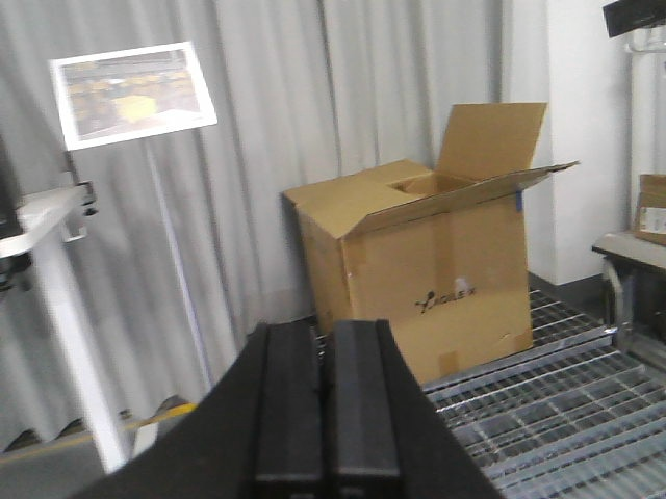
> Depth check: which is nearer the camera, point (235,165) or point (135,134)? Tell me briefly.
Should be point (135,134).
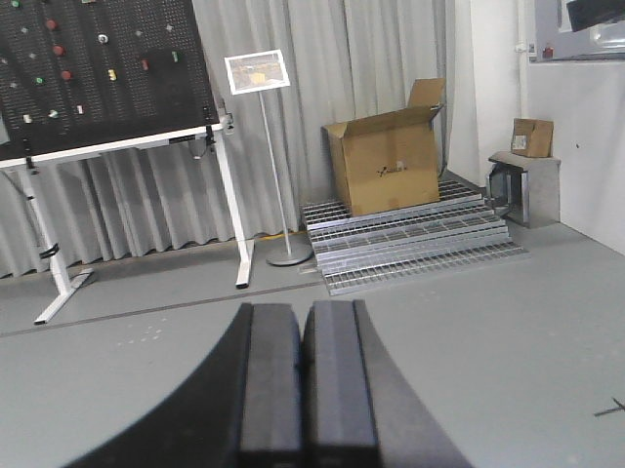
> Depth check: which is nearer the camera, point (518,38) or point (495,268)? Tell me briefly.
Should be point (495,268).
